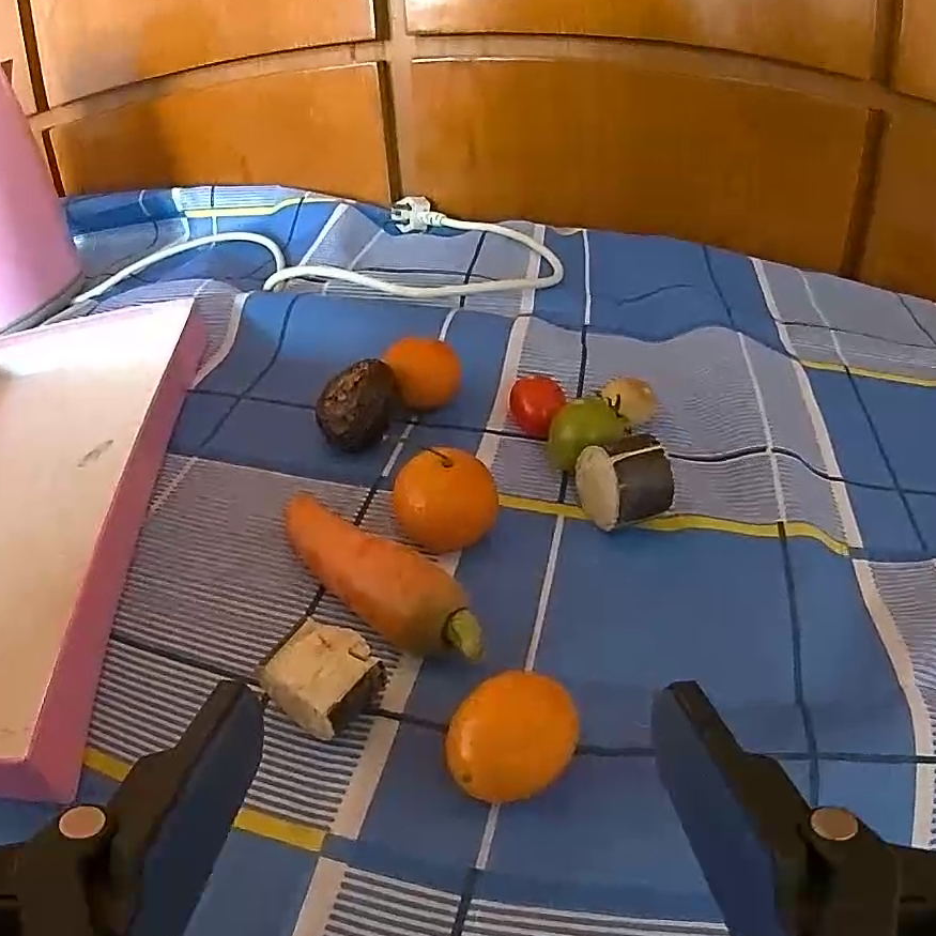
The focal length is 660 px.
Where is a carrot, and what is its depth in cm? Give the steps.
Location: (380, 577)
Edges: (354, 614), (408, 546)
Span in pixels = √((408 - 354)² + (614 - 546)²) = 87 px
Actual span ≈ 2.8 cm
Depth = focal length · actual span / span in pixels = 660 · 2.8 / 87 = 21.2 cm
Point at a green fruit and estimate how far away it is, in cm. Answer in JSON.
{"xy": [583, 429], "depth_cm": 26.7}
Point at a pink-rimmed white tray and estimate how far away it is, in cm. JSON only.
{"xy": [128, 534], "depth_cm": 23.9}
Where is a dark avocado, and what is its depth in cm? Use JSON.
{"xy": [353, 405], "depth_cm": 28.2}
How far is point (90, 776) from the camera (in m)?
0.174
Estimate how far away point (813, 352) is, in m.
0.350
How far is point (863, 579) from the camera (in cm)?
22.5
